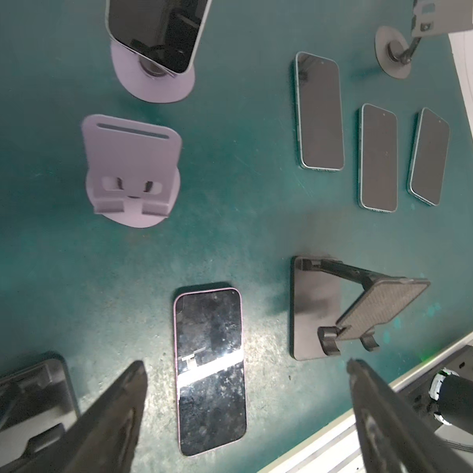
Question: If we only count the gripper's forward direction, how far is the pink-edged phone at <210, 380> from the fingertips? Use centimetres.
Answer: roughly 12cm

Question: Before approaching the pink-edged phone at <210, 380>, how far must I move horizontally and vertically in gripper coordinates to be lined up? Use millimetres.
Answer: left 38mm, down 167mm

